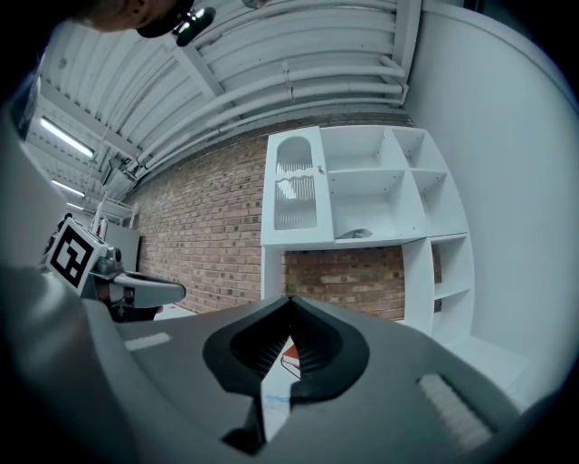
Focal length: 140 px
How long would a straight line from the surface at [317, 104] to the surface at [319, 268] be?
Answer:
I'd say 53.7 inches.
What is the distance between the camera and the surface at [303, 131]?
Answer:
The depth is 26.0 inches.
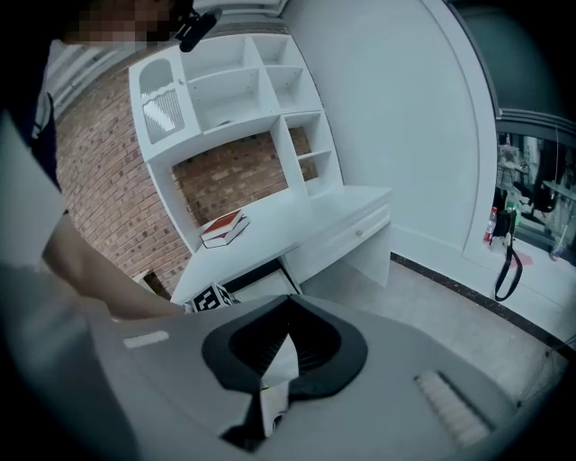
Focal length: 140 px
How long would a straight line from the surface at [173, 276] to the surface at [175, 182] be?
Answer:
I'd say 28.0 inches.
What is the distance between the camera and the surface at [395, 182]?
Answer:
The depth is 29.3 inches.
